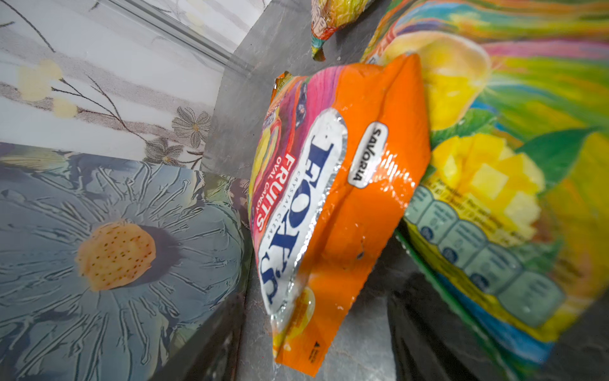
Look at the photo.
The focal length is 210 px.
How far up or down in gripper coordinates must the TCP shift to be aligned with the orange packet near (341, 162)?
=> It's 2.3 inches up.
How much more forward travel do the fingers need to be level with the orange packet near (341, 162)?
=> Something like 0.6 inches.
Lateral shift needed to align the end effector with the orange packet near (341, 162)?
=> Maybe 0.5 inches to the right.
